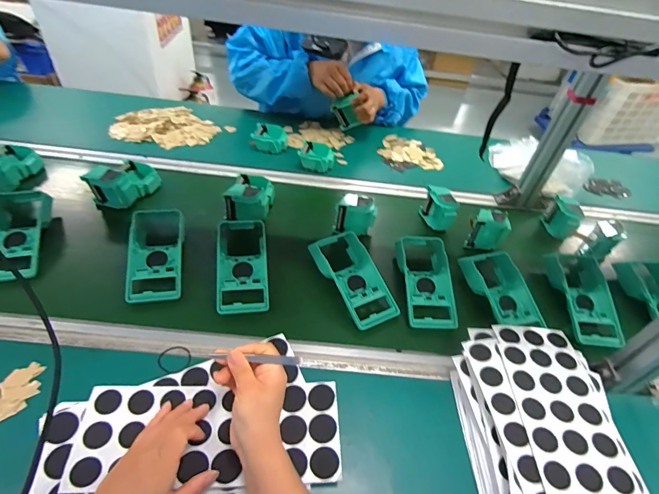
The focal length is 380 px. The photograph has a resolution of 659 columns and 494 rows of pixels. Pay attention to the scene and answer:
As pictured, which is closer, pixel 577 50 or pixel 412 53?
pixel 577 50

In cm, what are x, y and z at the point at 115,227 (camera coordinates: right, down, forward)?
(-40.4, -3.8, 72.5)

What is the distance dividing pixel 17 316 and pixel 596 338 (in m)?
0.910

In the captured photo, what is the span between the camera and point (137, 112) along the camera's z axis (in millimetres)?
1010

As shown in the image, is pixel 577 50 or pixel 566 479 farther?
pixel 566 479

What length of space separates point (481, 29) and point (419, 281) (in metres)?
0.467

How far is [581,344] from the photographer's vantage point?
640mm

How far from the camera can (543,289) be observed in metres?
0.740

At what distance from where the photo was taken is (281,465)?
389 mm

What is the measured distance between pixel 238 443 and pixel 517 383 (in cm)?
36.5

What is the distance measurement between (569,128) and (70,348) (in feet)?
3.094

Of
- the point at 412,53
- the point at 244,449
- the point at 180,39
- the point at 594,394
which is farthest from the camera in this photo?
the point at 180,39

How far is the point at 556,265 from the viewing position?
28.60 inches

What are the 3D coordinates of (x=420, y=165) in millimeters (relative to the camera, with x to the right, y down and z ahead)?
(234, -211, 990)

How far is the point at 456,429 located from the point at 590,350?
10.88 inches

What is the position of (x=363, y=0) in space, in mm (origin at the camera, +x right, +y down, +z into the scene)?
(24, -172, 267)

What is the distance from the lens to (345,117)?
1015 millimetres

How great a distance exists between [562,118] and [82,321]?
0.922 m

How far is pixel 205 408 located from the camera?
1.552 ft

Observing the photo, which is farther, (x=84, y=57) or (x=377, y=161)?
(x=84, y=57)

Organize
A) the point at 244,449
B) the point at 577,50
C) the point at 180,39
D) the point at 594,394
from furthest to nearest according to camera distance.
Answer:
the point at 180,39 > the point at 594,394 > the point at 244,449 > the point at 577,50

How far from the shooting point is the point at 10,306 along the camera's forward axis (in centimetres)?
57.3

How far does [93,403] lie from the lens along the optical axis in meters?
0.463
